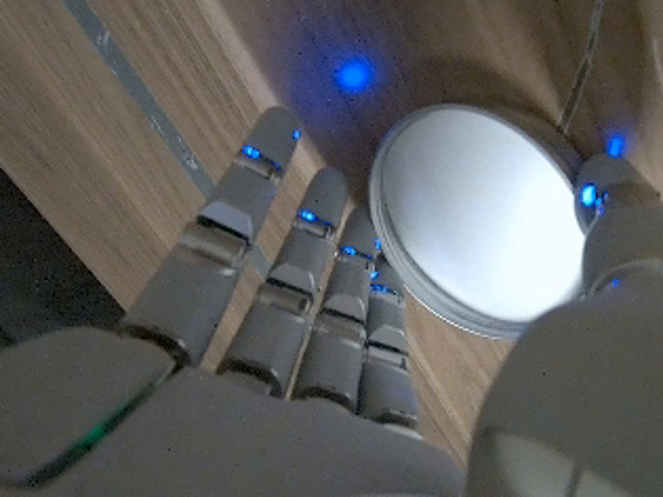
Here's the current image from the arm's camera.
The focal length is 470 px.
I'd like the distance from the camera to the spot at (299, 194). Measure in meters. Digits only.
0.202
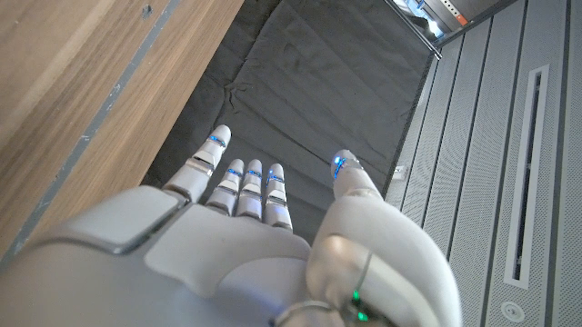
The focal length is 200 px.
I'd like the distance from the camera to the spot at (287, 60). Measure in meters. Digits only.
0.729
